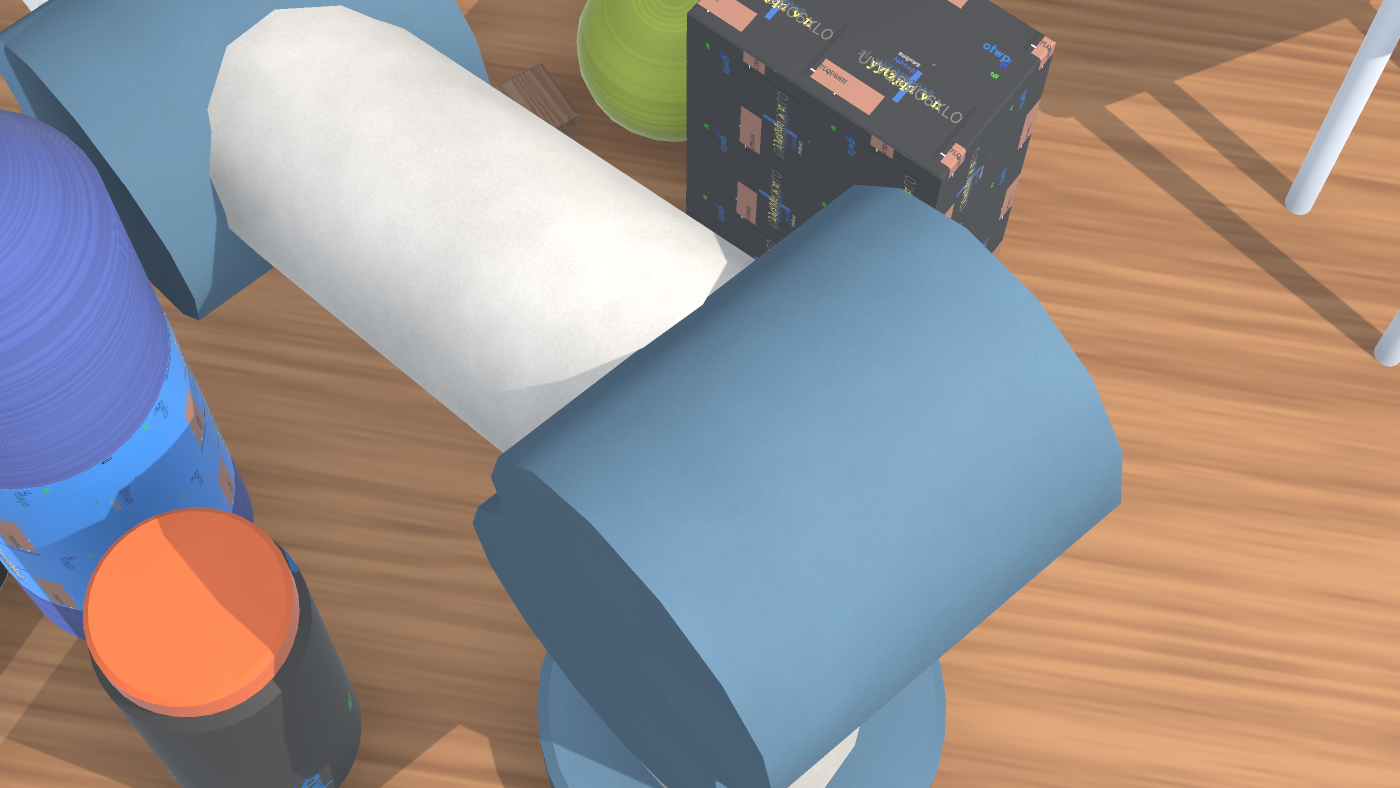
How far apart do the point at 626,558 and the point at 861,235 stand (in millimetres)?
104

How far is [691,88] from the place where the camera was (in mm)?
803

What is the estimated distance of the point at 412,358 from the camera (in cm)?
63.4

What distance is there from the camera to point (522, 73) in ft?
3.014

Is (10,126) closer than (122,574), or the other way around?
(10,126)

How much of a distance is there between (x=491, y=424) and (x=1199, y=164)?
415mm

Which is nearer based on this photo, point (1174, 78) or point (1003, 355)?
point (1003, 355)

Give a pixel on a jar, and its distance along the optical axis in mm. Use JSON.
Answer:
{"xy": [220, 655], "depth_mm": 683}

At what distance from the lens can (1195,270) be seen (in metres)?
0.903

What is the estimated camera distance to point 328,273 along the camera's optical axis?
0.652m

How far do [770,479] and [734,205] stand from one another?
0.341 m

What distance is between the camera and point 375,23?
695mm

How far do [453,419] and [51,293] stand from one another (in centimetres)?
26.6

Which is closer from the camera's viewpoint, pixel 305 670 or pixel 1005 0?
pixel 305 670

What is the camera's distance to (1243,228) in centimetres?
91.1

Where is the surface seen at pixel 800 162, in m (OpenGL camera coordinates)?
(0.035, 0.080, -0.792)

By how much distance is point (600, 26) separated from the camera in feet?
2.879

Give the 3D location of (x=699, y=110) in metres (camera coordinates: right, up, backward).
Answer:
(0.000, 0.101, -0.812)
